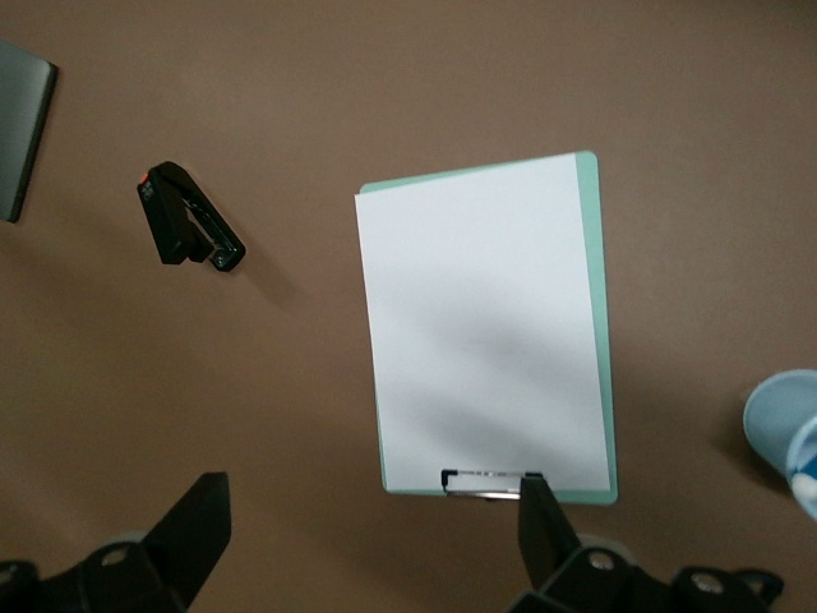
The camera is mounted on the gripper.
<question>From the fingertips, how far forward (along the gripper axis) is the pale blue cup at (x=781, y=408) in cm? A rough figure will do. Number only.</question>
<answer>17</answer>
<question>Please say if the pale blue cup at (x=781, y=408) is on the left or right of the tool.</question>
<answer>right</answer>
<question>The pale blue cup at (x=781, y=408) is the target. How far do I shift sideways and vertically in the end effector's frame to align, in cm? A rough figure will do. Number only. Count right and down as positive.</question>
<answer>(27, 3)</answer>
